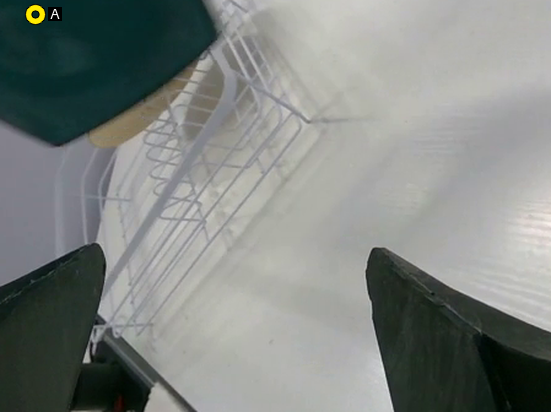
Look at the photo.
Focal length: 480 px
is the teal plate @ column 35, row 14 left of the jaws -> yep
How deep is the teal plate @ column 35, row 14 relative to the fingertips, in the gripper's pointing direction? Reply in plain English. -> About 0.172 m along the axis.
